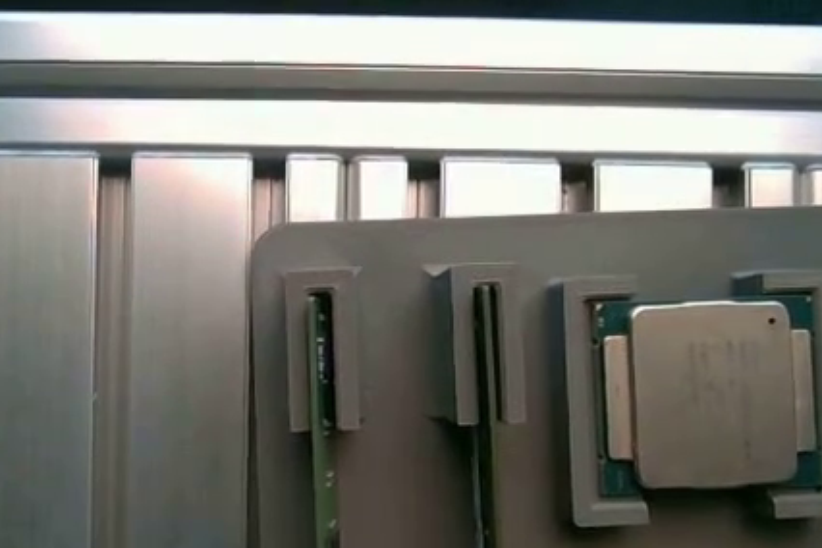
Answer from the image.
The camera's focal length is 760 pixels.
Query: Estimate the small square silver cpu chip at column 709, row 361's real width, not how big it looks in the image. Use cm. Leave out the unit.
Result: 3.7
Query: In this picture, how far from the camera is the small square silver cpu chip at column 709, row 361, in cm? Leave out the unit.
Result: 17.4
